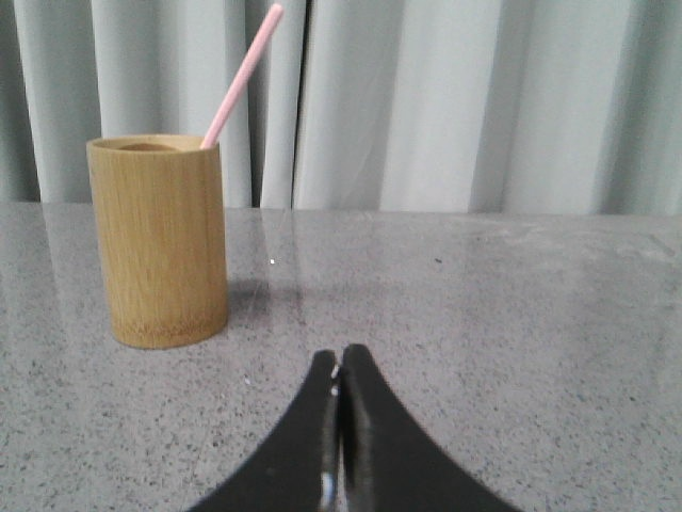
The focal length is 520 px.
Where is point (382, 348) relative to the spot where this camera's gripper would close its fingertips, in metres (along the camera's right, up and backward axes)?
(0.027, -0.038, -0.237)

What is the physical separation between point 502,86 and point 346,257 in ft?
1.038

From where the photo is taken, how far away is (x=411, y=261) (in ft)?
1.690

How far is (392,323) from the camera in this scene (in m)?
0.388

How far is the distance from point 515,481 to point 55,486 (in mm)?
205

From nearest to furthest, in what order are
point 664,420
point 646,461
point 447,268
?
point 646,461, point 664,420, point 447,268

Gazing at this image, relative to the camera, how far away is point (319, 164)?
676 mm

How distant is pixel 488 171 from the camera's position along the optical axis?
0.693 m

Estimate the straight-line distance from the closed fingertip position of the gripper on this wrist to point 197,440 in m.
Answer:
0.176

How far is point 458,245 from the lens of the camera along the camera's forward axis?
565 mm

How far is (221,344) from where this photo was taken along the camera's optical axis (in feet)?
1.150

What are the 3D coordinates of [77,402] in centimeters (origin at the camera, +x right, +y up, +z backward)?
(-14.2, -8.7, -28.8)

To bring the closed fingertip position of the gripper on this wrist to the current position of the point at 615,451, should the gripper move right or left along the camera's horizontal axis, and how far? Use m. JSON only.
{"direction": "right", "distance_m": 0.135}

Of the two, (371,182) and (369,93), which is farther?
(371,182)

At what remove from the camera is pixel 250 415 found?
11.09 inches

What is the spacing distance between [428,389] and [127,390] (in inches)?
6.82

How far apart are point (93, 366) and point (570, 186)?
2.010 ft

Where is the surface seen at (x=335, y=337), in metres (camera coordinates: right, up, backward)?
(-0.002, -0.065, -0.364)

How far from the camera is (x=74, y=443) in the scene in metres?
0.258

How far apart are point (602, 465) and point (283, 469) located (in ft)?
0.788

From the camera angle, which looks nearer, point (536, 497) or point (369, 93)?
point (536, 497)

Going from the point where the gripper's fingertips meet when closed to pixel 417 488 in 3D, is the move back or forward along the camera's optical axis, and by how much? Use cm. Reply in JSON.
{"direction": "back", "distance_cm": 5.2}

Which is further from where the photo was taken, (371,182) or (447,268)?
(371,182)

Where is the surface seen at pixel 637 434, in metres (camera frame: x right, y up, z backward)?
(0.156, -0.099, -0.276)

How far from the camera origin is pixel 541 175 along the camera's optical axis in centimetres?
70.9

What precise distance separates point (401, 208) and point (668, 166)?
0.348 m

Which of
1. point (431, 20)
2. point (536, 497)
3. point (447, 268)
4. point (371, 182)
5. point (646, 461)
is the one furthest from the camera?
point (371, 182)
